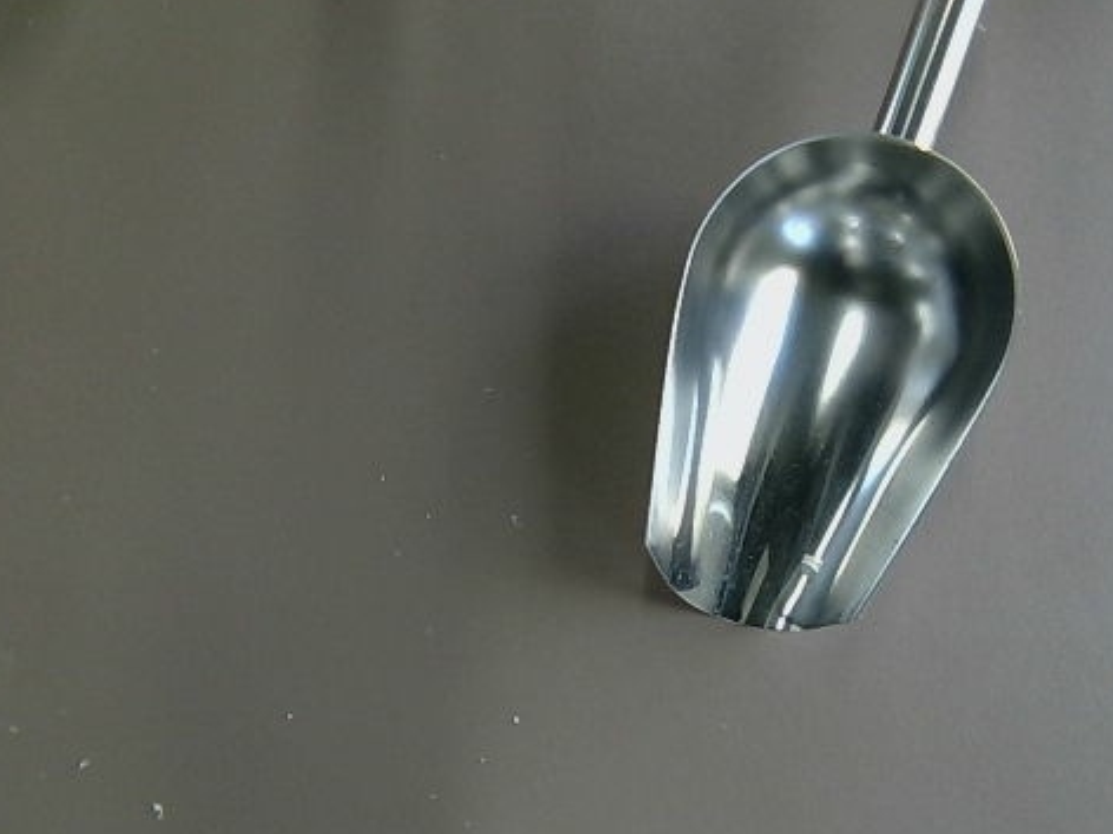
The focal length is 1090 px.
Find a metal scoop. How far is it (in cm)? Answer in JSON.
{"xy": [847, 298], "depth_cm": 33.7}
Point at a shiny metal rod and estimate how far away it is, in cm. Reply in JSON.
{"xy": [942, 31], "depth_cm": 31.0}
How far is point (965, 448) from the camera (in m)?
0.353
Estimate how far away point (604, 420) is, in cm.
34.9
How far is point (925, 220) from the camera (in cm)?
31.7
